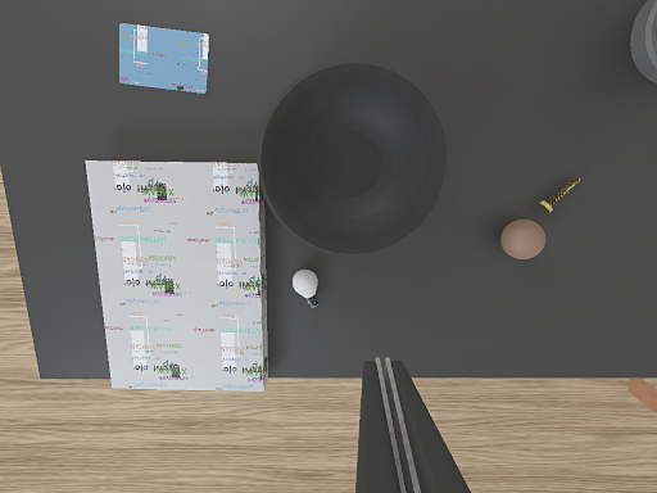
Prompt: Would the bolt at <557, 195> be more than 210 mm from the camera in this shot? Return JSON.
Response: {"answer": true}

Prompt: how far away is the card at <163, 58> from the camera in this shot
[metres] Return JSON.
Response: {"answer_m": 0.356}

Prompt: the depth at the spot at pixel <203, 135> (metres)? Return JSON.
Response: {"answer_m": 0.371}

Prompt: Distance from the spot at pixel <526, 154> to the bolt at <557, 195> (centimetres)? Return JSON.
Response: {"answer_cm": 5.1}

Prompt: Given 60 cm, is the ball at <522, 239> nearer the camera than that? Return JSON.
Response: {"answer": true}

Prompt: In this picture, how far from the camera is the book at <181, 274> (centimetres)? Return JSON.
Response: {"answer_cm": 37.1}

